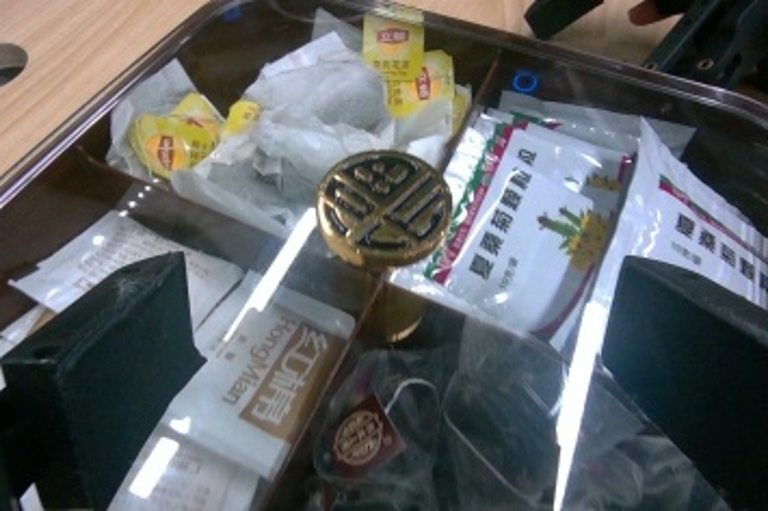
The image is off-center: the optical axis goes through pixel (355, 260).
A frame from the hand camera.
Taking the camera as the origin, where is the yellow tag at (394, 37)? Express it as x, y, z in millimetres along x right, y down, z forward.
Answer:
18, -100, 210
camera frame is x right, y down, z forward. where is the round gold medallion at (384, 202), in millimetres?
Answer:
7, -14, 112
